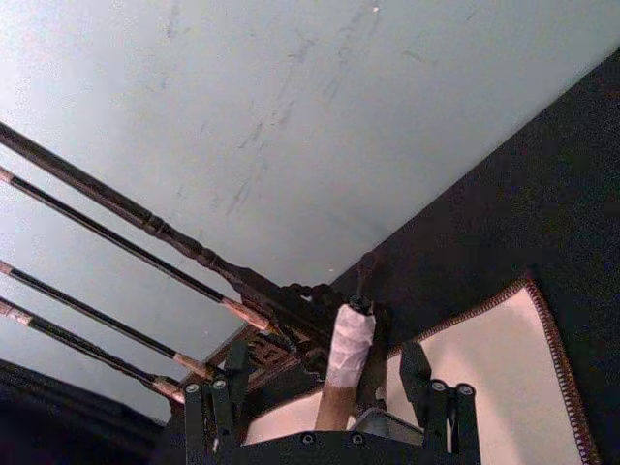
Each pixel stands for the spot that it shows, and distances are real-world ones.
> how far apart the point at (306,166) and the point at (299,170)
Use a full sentence.
The 3D distance between the point at (306,166) and the point at (299,170) comes to 9 mm.
> For this image, determine the depth of the point at (483,348). Use a full sentence.
The point at (483,348) lies at roughly 227 mm from the camera.
> For this photo, is the point at (511,85) or the point at (277,132) closer to the camera? Use a full sentence.
Checking the point at (511,85) against the point at (277,132), the one with less depth is the point at (511,85).
> How far is it from the point at (483,348) over to the point at (316,40)? Use a full sentence.
The segment joining the point at (483,348) and the point at (316,40) has a length of 261 mm.
> How far does the point at (187,137) lie from the point of view of this shot? Use a full sentence.
The picture puts the point at (187,137) at a depth of 398 mm.
> With the point at (316,40) as zero, what's the depth of the point at (306,166)? Use a full sentence.
From the camera, the point at (306,166) is more distant than the point at (316,40) by 84 mm.
